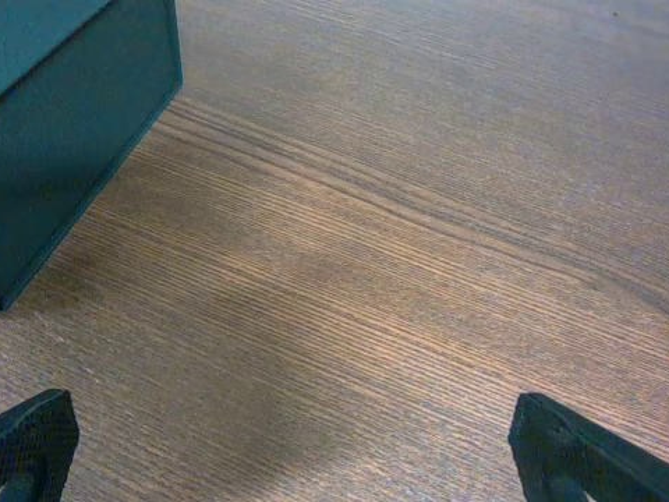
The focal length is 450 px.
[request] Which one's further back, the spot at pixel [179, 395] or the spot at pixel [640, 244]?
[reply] the spot at pixel [640, 244]
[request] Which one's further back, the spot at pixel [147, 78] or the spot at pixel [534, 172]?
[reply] the spot at pixel [534, 172]
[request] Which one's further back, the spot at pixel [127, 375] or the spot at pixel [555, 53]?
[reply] the spot at pixel [555, 53]
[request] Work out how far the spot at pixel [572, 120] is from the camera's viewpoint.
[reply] 13.6 inches
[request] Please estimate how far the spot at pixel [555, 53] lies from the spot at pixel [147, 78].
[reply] 13.1 inches
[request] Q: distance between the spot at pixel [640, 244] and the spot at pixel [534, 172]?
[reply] 2.9 inches
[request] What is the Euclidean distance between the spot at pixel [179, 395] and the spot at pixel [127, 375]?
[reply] 1.0 inches
